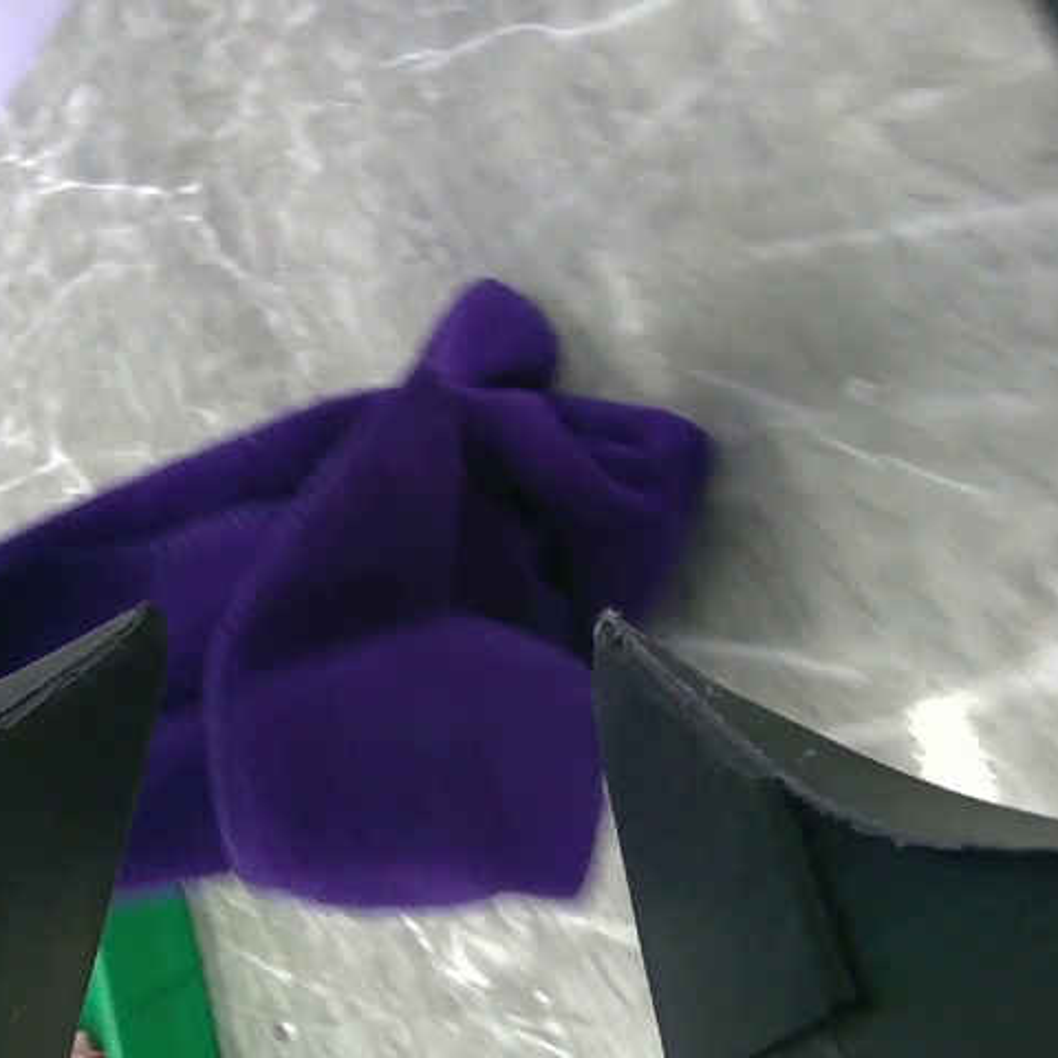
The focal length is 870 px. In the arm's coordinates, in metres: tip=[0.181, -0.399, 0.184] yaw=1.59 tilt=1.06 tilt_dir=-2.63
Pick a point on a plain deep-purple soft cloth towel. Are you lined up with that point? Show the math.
Plain deep-purple soft cloth towel: at (349, 781)
Where the gripper would land if it went straight down: (732, 593)
Offset right in the image ≈ -0.019 m
Offset up in the image ≈ -0.032 m
Image right, in the arm's axes = (cos(yaw), sin(yaw)) = (cos(1.59), sin(1.59)) = (-0.019, 1.000)
Image up, in the arm's axes = (-sin(yaw), cos(yaw)) = (-1.000, -0.019)
Move = offset right × image right + offset up × image up = -0.019 × (-0.019, 1.000) + (-0.032) × (-1.000, -0.019) = (0.032, -0.018) m
Target = tip + move = (0.181, -0.399) + (0.032, -0.018) = (0.213, -0.417) m
Distance to move = √(0.032² + (-0.018)²) = 0.037 m
Lined up (within 0.02 m)? 0.037 ≥ 0.02, so no
